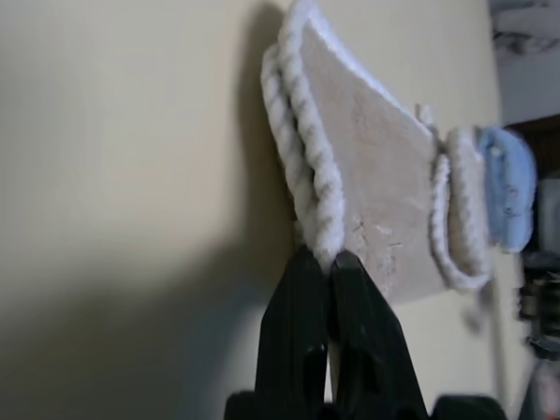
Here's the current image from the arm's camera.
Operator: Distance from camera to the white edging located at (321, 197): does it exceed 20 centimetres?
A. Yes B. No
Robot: B
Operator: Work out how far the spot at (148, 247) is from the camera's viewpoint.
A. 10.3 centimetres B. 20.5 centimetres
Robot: A
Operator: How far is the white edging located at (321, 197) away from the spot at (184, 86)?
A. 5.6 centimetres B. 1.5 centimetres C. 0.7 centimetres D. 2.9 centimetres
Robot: A
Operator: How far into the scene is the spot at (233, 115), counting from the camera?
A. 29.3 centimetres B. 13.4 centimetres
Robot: B
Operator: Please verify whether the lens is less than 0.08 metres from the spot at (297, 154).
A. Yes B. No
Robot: B
